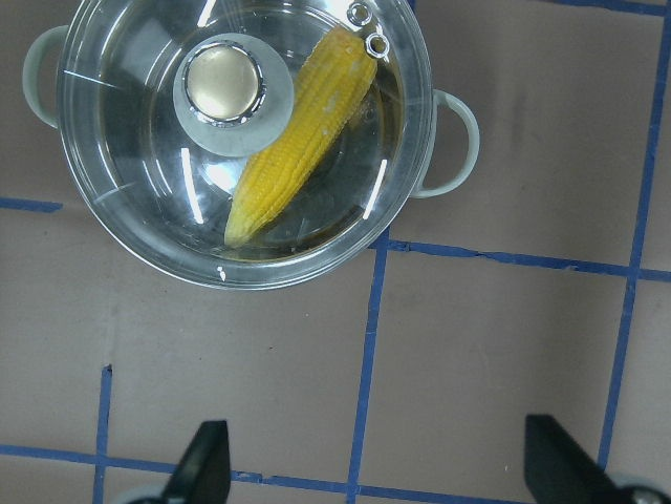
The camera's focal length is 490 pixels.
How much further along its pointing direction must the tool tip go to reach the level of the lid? 130mm
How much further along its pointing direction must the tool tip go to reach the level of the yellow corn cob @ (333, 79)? 210mm
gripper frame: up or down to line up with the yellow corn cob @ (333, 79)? up
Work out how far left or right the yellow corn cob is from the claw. left 15mm
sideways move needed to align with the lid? left 64mm
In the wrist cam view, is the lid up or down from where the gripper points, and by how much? up 109mm
